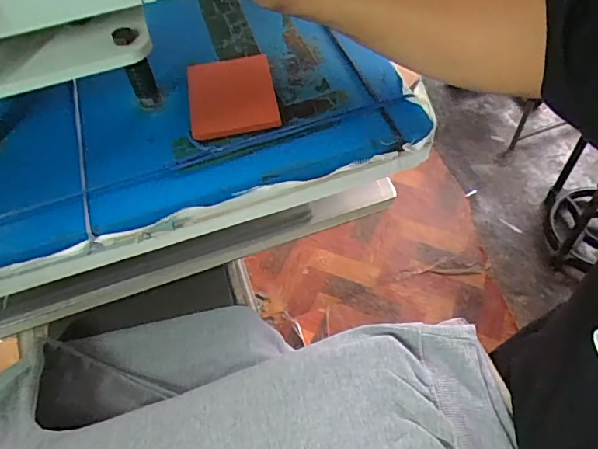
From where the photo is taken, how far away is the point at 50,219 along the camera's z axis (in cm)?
36.8

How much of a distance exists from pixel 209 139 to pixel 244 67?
88 millimetres

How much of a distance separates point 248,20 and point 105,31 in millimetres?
166

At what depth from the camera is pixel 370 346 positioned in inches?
16.38

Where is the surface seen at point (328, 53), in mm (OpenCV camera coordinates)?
(29, -169, 459)

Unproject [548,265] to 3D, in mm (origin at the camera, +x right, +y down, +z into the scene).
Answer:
(730, 119, 1360)

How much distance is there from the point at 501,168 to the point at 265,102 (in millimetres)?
1435

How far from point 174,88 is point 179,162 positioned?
98 mm

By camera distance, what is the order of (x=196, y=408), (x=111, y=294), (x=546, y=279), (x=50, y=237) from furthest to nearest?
(x=546, y=279)
(x=111, y=294)
(x=196, y=408)
(x=50, y=237)

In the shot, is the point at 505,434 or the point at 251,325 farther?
the point at 251,325

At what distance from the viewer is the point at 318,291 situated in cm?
137.1

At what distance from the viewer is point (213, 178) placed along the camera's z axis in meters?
0.38

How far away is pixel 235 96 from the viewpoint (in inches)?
16.51

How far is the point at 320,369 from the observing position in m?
0.41

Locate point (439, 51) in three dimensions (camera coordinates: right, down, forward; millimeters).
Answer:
(111, -136, 367)

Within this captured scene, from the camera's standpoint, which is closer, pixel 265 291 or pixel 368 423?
pixel 368 423

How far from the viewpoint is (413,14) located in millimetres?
361

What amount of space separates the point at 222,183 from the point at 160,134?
81mm

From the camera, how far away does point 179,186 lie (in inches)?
14.89

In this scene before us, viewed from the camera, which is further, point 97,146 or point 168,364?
point 168,364

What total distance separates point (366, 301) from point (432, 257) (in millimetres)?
254

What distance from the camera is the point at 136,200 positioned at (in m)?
0.38

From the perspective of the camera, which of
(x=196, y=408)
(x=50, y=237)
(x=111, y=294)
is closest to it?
(x=50, y=237)
